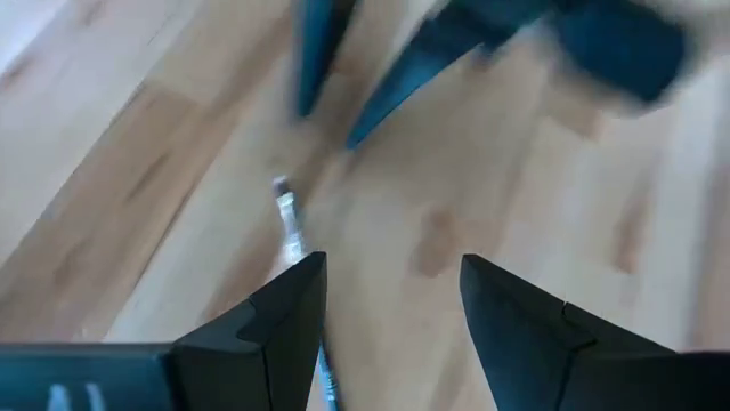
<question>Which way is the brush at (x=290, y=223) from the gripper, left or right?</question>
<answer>left</answer>
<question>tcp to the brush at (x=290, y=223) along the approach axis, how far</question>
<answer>2.3 in</answer>
